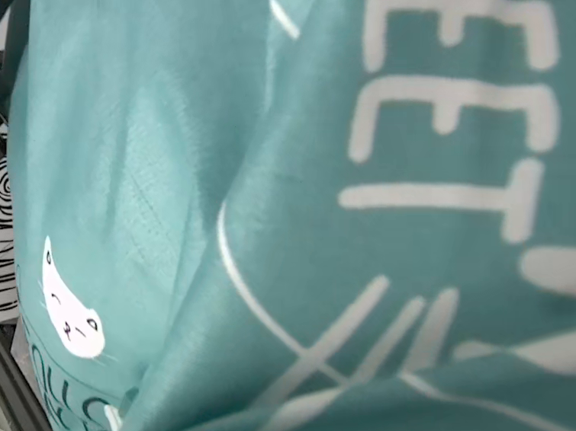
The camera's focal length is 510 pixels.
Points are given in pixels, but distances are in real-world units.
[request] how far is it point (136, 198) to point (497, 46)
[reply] Approx. 7.5 cm.
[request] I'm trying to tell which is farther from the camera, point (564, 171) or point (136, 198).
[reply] Point (136, 198).
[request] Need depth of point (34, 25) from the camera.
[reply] Approx. 16.9 cm.
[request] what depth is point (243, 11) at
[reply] Approx. 9.5 cm.
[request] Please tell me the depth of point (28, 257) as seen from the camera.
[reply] Approx. 16.6 cm.
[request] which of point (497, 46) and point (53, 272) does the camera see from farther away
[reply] Point (53, 272).
